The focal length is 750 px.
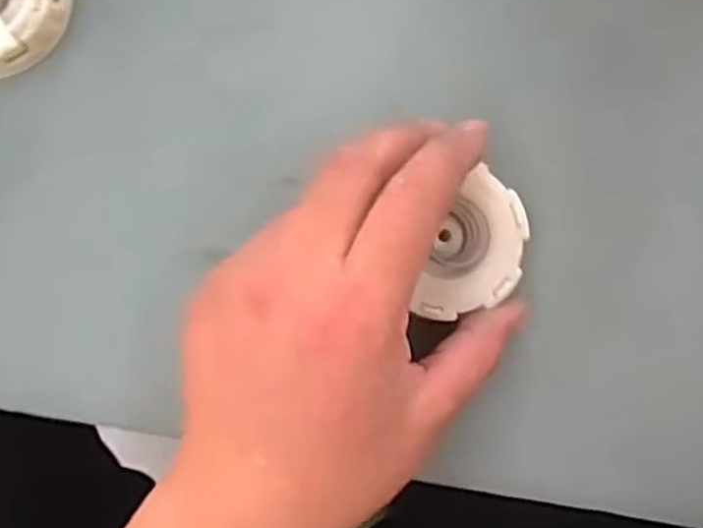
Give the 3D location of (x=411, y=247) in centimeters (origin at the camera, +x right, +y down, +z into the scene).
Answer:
(1.8, -0.7, 24.2)

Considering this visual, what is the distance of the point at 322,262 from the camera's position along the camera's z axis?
0.241m

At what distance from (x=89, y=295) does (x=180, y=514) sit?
0.315ft

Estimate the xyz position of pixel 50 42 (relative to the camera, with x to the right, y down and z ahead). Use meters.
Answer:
(-0.119, -0.088, 0.281)

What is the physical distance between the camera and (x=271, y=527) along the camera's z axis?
0.248 m

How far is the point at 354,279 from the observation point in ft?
0.773

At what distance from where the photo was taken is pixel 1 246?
0.301 meters

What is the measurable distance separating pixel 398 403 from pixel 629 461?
0.379 ft

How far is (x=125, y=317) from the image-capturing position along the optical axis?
0.986ft

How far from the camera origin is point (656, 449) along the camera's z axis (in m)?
0.315

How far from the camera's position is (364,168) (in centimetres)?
25.7

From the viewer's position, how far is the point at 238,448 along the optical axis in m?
0.246

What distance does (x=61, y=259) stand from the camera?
11.93 inches

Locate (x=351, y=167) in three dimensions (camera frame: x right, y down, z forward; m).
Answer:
(-0.001, -0.034, 0.256)
